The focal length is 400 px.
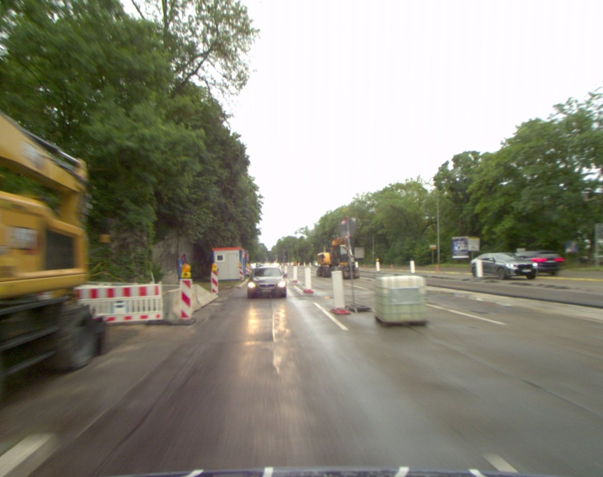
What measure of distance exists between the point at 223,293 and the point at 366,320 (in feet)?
40.5

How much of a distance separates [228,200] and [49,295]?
35.0 m

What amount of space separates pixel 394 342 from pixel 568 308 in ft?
24.8

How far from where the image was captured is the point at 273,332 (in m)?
9.89

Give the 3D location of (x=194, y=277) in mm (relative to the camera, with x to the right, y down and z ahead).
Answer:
(-9754, 3584, 35090)

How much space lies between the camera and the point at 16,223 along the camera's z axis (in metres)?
4.36

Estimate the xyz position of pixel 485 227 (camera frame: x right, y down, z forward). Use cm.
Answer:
(2413, -127, 5536)

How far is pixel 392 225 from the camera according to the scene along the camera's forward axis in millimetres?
73599

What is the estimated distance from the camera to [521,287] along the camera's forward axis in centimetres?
2059

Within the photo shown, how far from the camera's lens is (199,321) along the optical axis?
11.0 meters

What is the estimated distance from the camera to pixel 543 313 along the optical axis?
1220 centimetres

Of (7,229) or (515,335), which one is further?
(515,335)

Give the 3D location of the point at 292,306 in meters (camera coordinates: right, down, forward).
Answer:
(-0.42, 2.75, 15.93)

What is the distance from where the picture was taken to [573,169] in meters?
38.1

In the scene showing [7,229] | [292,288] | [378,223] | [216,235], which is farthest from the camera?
[378,223]

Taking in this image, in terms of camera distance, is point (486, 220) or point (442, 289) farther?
point (486, 220)

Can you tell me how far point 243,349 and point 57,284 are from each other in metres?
3.56

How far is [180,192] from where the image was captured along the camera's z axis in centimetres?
1762

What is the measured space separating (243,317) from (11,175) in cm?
749

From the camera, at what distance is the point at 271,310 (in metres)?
14.4

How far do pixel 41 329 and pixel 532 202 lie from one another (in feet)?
138

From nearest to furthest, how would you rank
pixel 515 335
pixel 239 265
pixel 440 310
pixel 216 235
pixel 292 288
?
1. pixel 515 335
2. pixel 440 310
3. pixel 292 288
4. pixel 239 265
5. pixel 216 235

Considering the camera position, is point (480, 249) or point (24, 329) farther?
point (480, 249)
